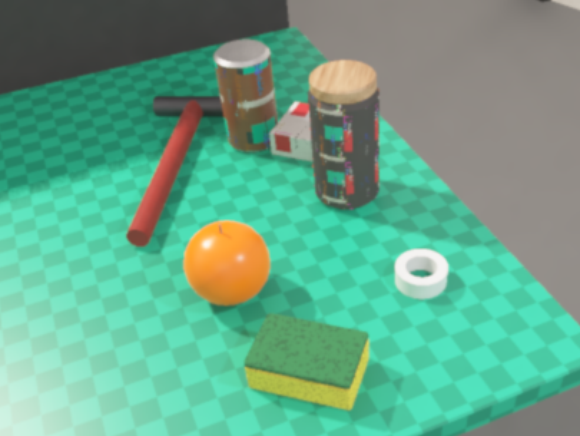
More than 300 mm between the camera and the jar seen at 345,134? Write 1 for yes and 0 for no.
Answer:
1
Between point 268,72 and the jar seen at 345,134, how far is it, in mm?
Answer:
169 mm.
Give the depth of the sponge seen at 308,360 relative to the camera. Give it in mm.
Answer:
572 mm.
depth from camera for the can seen at 247,93
Give it in mm.
Answer:
829 mm.
Estimate the distance that separates the sponge seen at 308,360 and the can seen at 247,93. Give it in mm.
Answer:
375 mm.
does point 345,68 sit closer to the lens than the hammer seen at 171,158 does
Write 1 for yes and 0 for no.
Answer:
1
Which sits further from the lens, point 345,151 or point 297,108?
Answer:
Point 297,108.
Is point 224,304 less than 380 mm away from where the picture was taken? Write 1 for yes and 0 for no.
Answer:
0
